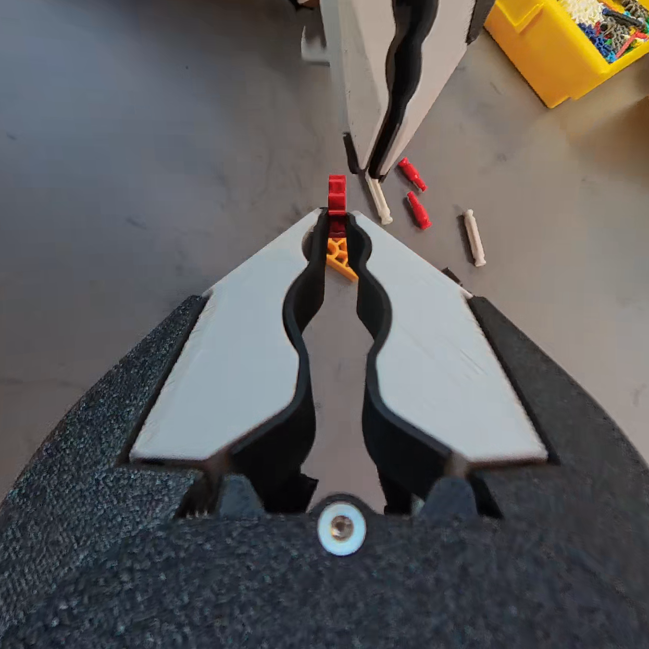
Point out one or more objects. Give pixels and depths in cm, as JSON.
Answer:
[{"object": "white rod", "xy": [379, 198], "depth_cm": 21.1}, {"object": "small red toothed connector", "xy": [336, 190], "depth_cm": 13.9}]

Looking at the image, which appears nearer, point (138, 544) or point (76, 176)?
point (138, 544)

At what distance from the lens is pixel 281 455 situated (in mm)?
75

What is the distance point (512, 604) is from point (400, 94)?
0.159m

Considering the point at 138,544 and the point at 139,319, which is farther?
the point at 139,319

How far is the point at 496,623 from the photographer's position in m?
0.049

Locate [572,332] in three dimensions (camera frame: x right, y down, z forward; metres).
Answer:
(0.148, 0.002, 0.246)

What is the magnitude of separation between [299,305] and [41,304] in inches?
4.29

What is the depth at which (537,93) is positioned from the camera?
11.32 inches

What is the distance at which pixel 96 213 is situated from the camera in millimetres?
166

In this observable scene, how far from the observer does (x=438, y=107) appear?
25.0 centimetres

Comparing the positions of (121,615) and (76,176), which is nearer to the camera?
(121,615)

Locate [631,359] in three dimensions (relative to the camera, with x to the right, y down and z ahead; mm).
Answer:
(191, 19, 259)

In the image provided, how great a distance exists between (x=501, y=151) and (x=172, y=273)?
223 mm

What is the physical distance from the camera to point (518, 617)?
4.9 centimetres

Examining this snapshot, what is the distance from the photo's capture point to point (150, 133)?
181 millimetres

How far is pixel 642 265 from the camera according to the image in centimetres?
28.5

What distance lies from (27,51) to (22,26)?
0.044 ft
